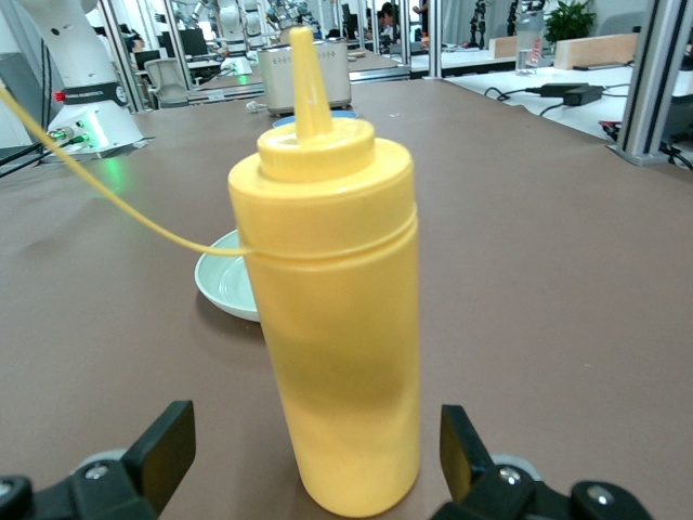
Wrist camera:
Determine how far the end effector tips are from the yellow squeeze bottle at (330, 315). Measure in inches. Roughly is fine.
2 in

